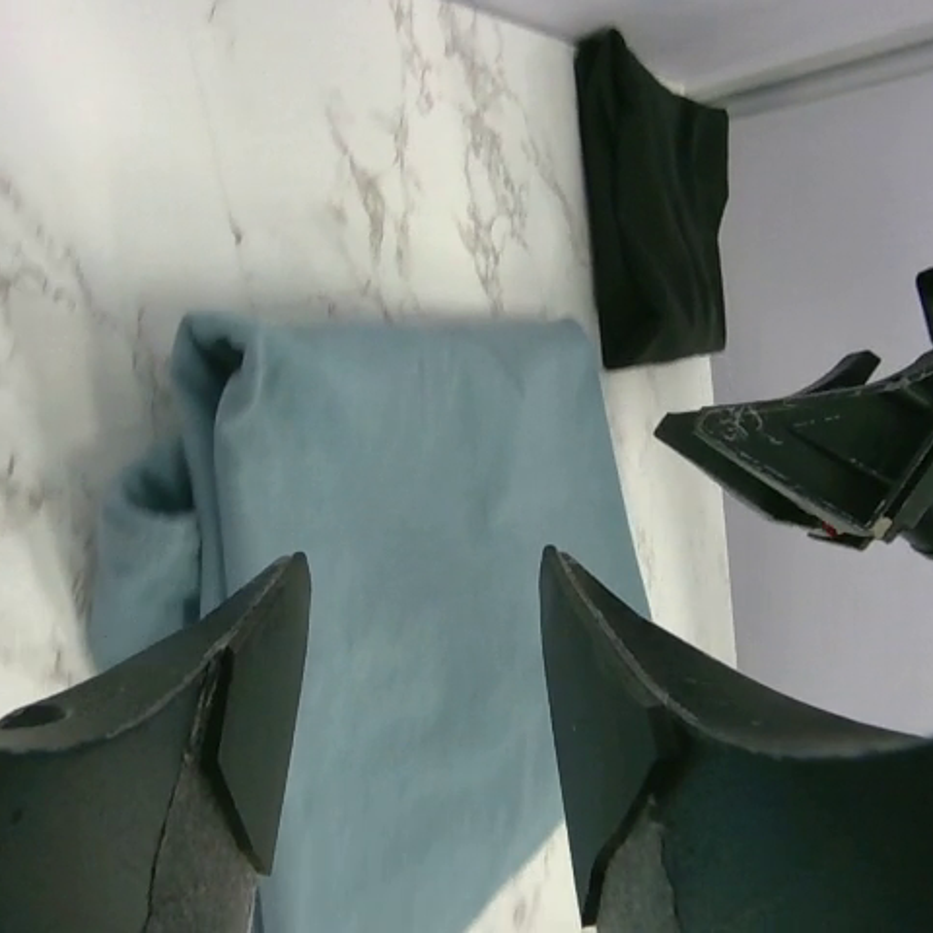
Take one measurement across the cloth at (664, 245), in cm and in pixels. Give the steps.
Actual span ~ 18.0 cm
Opposite edges: (649, 74), (674, 359)
Span in pixels = sqrt((674 - 649)**2 + (359 - 74)**2) = 286 px
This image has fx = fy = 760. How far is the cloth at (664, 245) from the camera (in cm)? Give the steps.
Distance from the camera = focal length * actual span / span in pixels = 760 * 18.0 / 286 = 47.8 cm
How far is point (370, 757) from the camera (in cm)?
23.0
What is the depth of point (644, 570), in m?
0.521
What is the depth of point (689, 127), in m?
0.560
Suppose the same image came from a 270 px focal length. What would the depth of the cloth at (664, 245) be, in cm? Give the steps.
Distance from the camera = focal length * actual span / span in pixels = 270 * 18.0 / 286 = 17.0 cm
